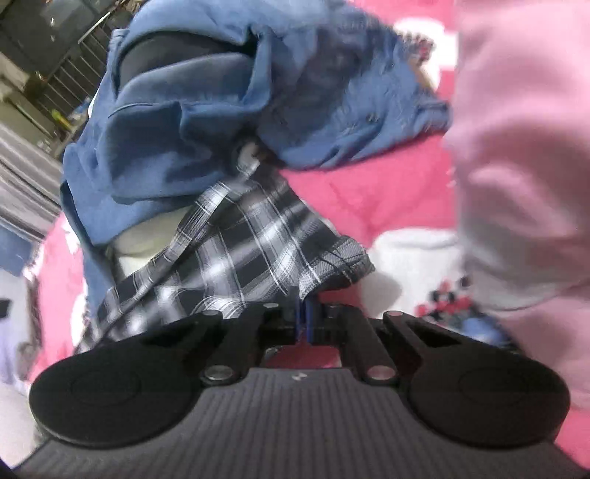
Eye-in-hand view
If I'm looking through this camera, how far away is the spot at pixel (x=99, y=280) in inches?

10.2 inches.

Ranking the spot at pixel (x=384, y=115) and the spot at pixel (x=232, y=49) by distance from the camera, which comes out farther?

The spot at pixel (x=384, y=115).

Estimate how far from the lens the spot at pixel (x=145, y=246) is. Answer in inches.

10.0 inches.

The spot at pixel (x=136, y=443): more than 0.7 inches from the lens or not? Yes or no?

Yes.

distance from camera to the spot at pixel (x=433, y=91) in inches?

9.1 inches.

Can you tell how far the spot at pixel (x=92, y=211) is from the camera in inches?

9.4 inches.

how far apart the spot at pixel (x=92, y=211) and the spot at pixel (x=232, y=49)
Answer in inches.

8.8 inches.

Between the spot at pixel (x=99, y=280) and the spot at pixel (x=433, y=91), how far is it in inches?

16.9 inches.

